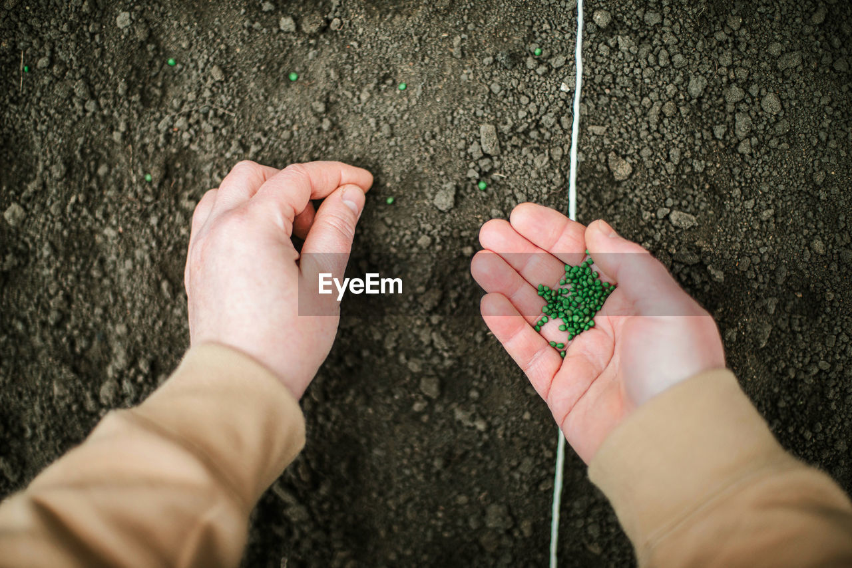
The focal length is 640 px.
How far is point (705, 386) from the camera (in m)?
0.267
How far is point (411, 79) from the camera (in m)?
0.366
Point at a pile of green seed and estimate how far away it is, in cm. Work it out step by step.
Position in the image: (574, 300)
Endpoints: (550, 346), (593, 261)
Span in pixels = √((593 - 550)² + (346 - 261)²) = 95 px
Real span ≈ 5.0 cm
Distance = focal length · real span / span in pixels = 640 · 5.0 / 95 = 33.7 cm
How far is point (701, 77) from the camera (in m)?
0.365
